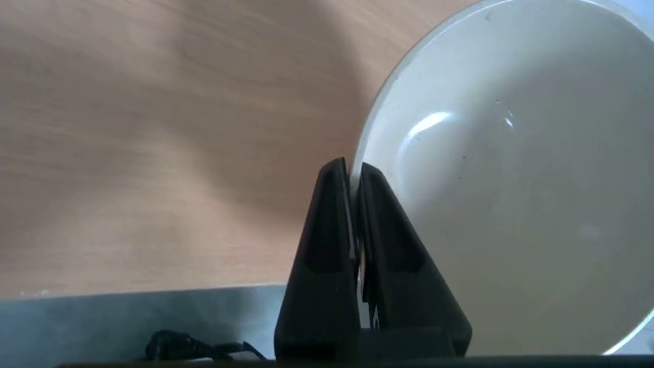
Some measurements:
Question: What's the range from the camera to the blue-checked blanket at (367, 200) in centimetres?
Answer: Not in this picture.

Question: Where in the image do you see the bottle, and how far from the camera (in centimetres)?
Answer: Bottle not visible.

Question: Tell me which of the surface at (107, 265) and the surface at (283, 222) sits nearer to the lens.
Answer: surface at (107, 265)

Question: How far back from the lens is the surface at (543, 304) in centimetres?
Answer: 16.1

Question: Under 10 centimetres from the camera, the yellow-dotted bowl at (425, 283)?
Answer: No yellow-dotted bowl in this image.

